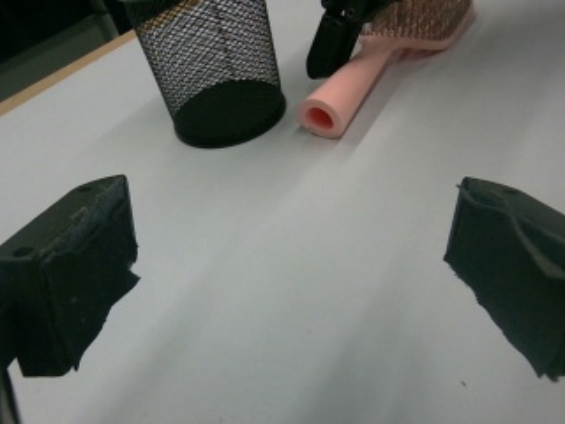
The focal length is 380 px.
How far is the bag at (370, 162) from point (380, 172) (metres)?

bag not visible

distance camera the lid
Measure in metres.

no lid in view

Find the cup and give the pixel.

(214, 68)

